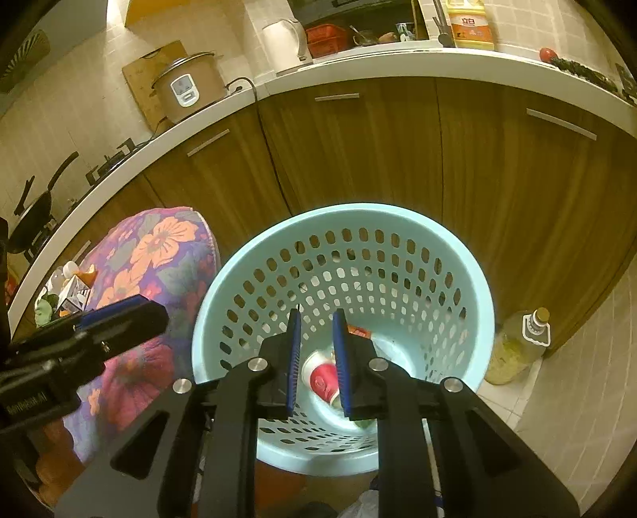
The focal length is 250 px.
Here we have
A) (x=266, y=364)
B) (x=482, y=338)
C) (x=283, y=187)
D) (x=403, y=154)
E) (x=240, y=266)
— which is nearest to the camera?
(x=266, y=364)

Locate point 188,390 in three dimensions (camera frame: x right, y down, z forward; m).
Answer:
(-0.042, 0.042, 0.063)

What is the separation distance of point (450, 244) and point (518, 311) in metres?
0.568

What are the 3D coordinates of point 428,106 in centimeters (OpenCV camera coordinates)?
(21.5, -29.6, 37.3)

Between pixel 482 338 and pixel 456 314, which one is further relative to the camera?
pixel 456 314

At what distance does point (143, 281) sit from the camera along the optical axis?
21.2 cm

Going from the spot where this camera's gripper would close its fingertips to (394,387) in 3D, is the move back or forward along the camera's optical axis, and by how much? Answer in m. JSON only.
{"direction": "back", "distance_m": 0.063}

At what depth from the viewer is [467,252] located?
0.191m

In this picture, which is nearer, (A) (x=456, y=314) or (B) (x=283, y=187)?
(A) (x=456, y=314)

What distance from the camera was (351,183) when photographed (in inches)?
27.93

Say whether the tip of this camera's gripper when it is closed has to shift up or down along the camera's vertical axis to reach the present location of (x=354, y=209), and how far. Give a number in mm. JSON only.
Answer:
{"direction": "up", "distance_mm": 94}

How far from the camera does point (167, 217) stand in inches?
11.89

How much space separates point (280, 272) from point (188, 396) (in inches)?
10.01

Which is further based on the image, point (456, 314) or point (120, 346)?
point (456, 314)

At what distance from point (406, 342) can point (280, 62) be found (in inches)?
38.23

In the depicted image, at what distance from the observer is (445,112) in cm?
35.8

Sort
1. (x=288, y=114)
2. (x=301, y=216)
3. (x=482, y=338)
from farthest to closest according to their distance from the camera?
1. (x=288, y=114)
2. (x=301, y=216)
3. (x=482, y=338)

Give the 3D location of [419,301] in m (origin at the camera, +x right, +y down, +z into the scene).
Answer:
(0.128, 0.053, 0.290)

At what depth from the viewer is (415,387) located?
65 millimetres

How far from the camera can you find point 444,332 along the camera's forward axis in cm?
23.0

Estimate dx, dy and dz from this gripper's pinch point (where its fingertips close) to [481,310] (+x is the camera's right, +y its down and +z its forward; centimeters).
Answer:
(12.1, 0.1, 2.2)

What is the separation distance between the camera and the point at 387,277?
320 millimetres

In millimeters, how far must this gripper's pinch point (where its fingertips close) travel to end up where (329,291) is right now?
234

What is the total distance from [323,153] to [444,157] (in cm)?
37.5

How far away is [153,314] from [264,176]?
0.727 m

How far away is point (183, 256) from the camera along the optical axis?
23.3 centimetres

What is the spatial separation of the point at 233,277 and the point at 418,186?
479 mm
